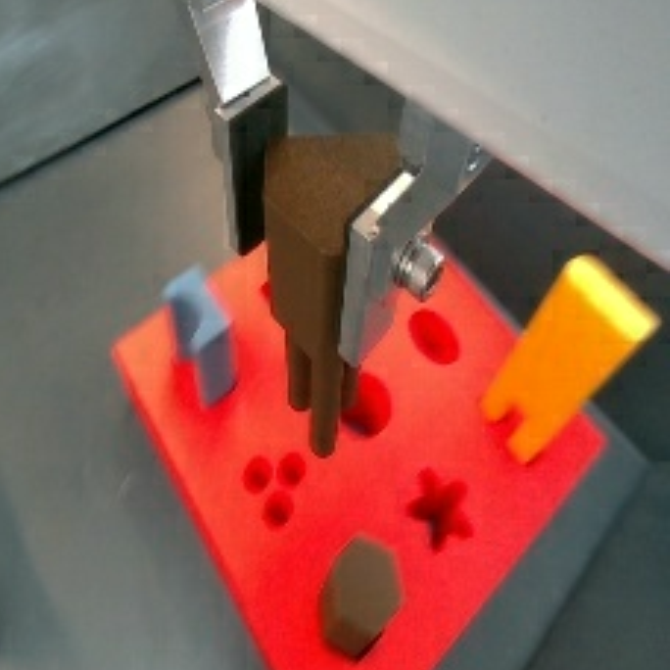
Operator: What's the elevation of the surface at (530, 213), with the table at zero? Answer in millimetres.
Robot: Its height is 63 mm.
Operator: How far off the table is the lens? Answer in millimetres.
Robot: It's 306 mm up.
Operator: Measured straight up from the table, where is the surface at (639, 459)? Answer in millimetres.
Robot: Its height is 0 mm.
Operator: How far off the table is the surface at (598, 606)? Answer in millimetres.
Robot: Its height is 16 mm.
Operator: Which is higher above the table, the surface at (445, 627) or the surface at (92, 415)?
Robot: It's the surface at (445, 627).
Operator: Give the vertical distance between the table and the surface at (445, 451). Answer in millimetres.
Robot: It's 48 mm up.
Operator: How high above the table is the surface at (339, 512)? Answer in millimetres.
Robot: Its height is 49 mm.
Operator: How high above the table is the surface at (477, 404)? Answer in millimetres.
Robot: Its height is 48 mm.
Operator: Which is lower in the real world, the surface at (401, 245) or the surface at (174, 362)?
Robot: The surface at (174, 362) is lower.
